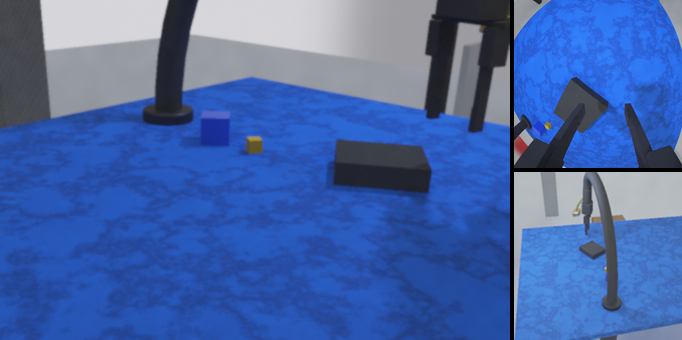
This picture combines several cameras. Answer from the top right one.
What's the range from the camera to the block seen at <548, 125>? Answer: Roughly 10 in.
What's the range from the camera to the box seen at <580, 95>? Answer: Roughly 7 in.
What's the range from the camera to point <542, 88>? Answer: Roughly 9 in.
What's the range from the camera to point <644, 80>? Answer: Roughly 7 in.
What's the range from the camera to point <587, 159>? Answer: Roughly 12 in.
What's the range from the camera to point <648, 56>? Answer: Roughly 6 in.
